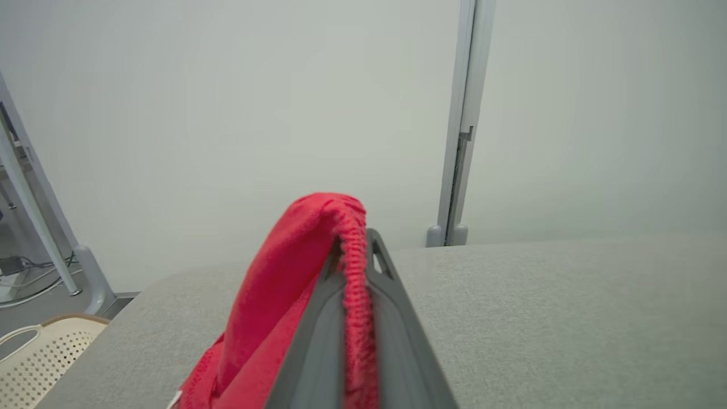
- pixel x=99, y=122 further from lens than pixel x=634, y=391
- Yes.
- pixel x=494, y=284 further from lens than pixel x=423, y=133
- No.
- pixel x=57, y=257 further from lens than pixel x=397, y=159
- Yes.
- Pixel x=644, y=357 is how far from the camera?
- 9.7 inches.
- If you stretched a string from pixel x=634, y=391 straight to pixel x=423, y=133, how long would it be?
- 22.6 inches.
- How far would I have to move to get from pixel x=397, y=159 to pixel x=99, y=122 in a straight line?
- 26.9 inches.
